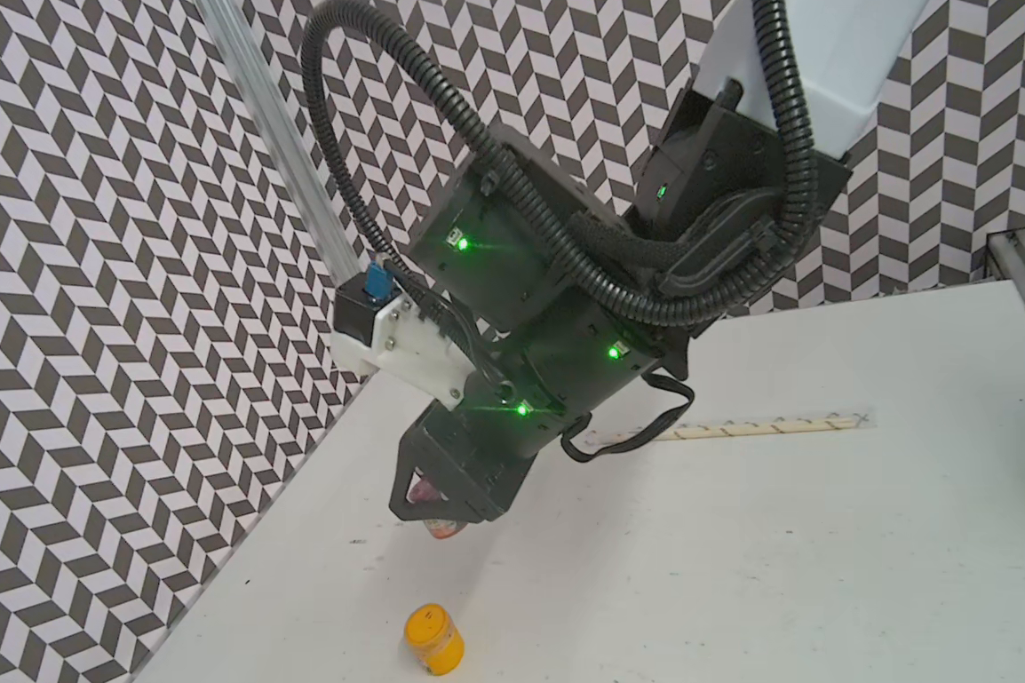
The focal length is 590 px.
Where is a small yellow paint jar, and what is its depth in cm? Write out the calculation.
Location: (431, 635)
Endpoints: (415, 612), (456, 666)
Size in pixels = sqrt((456 - 415)^2 + (666 - 612)^2) = 68 px
True size ≈ 4.5 cm
Depth = focal length * true size / size in pixels = 590 * 4.5 / 68 = 39.0 cm
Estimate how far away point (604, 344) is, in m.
0.28
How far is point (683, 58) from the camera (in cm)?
56.0
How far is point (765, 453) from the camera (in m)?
0.46
